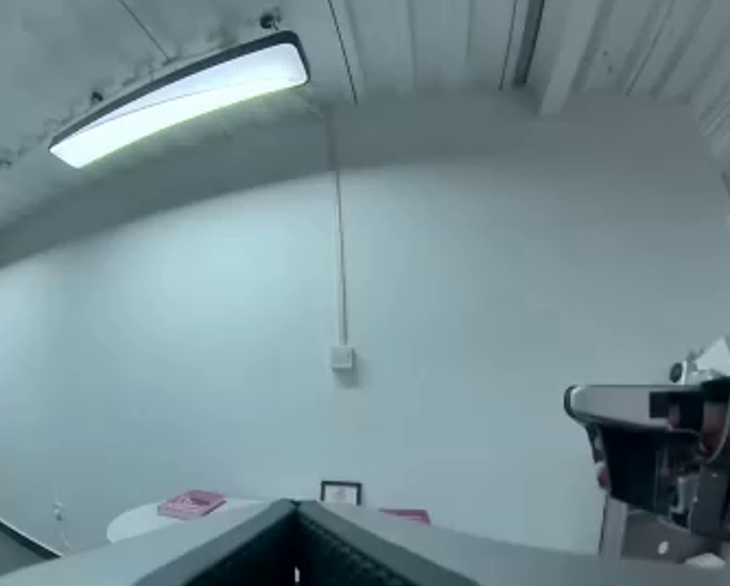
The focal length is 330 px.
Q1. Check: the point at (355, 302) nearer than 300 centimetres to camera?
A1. yes

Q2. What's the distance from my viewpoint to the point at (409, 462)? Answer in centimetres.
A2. 112.3 centimetres

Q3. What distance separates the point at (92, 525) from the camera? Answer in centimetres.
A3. 110.9 centimetres

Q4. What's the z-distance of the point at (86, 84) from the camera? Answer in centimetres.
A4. 109.5 centimetres

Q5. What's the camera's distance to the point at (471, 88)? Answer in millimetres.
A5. 1576 millimetres

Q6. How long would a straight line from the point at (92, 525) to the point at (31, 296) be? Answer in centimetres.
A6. 166.3 centimetres

